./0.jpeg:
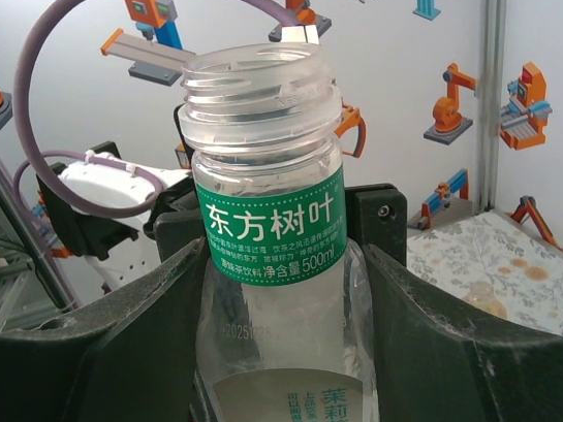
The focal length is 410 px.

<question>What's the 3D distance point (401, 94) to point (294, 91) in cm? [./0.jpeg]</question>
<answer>84</answer>
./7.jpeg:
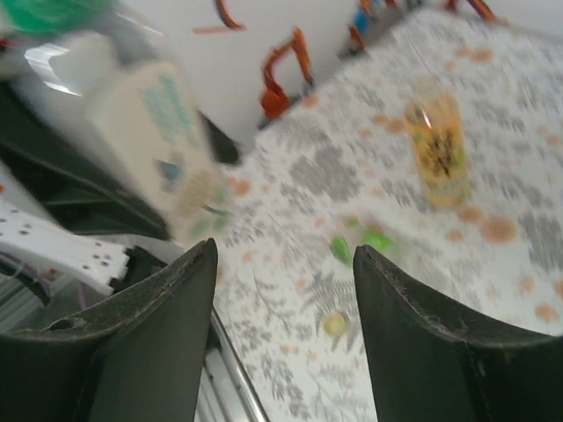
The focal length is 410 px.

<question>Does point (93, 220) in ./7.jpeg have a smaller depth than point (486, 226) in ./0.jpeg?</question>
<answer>Yes.</answer>
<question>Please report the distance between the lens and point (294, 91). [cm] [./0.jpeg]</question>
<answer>9</answer>
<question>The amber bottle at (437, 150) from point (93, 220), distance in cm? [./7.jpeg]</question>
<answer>38</answer>
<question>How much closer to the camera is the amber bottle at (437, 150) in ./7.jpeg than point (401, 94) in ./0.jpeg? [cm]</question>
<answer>39</answer>
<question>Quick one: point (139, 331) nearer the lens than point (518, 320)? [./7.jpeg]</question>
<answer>Yes.</answer>
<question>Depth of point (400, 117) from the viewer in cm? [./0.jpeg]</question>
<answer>89</answer>
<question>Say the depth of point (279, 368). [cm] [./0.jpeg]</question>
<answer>12</answer>
